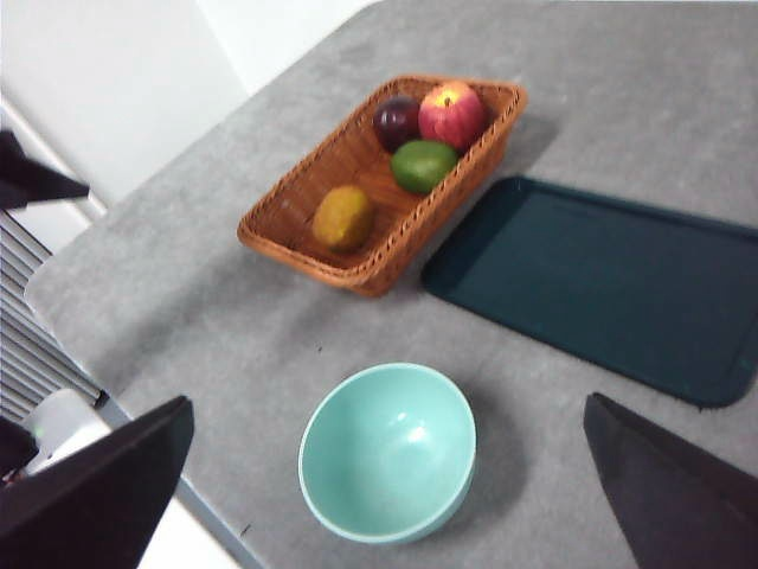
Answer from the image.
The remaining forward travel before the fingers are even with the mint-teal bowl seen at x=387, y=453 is 21.7 cm.
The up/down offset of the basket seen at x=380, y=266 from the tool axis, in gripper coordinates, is 7.7 cm down.
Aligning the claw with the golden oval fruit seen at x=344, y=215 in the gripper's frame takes 4.3 cm left and 5.3 cm down.
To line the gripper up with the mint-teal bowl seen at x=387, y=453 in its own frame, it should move 0.1 cm left and 18.7 cm down.
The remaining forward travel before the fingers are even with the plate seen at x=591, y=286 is 30.1 cm.
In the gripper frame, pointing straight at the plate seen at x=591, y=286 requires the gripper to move down.
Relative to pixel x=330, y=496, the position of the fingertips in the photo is higher.
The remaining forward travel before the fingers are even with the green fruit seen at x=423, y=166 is 42.6 cm.
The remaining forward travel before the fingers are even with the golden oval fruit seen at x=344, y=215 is 39.8 cm.
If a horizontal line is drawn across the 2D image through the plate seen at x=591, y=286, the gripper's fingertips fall below it.
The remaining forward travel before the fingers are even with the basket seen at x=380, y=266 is 31.9 cm.
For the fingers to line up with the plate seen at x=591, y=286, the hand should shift 16.5 cm right.
